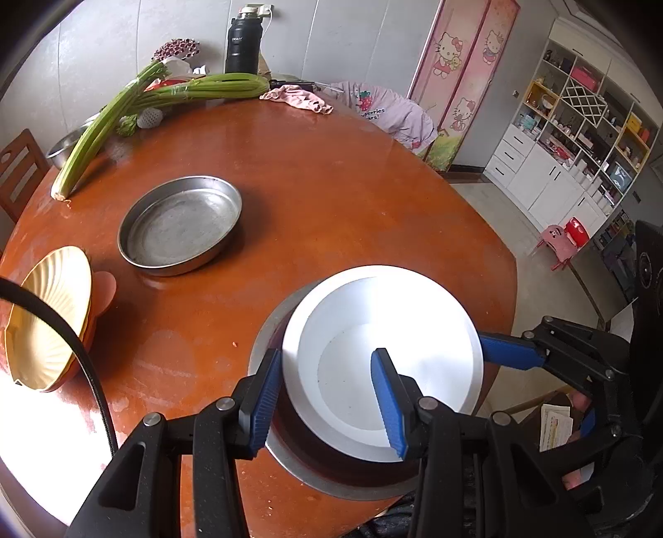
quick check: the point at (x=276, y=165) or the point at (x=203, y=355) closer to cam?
Comparing how far the point at (x=276, y=165) and the point at (x=203, y=355) are from the camera, the nearer is the point at (x=203, y=355).
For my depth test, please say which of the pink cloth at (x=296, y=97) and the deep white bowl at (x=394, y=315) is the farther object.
Comparing the pink cloth at (x=296, y=97) with the deep white bowl at (x=394, y=315), the object at greater depth is the pink cloth.
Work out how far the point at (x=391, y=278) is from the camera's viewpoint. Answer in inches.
The point at (x=391, y=278) appears at a camera distance of 5.6 inches.
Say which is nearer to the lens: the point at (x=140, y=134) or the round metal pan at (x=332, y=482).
Comparing how far the point at (x=140, y=134) and the round metal pan at (x=332, y=482) are from the camera, the nearer is the round metal pan at (x=332, y=482).
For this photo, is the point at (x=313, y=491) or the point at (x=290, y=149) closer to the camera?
Between the point at (x=290, y=149) and the point at (x=313, y=491), the nearer to the camera turns out to be the point at (x=313, y=491).
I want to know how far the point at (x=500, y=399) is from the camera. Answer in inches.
In camera coordinates, the point at (x=500, y=399) has a depth of 38.8 inches.
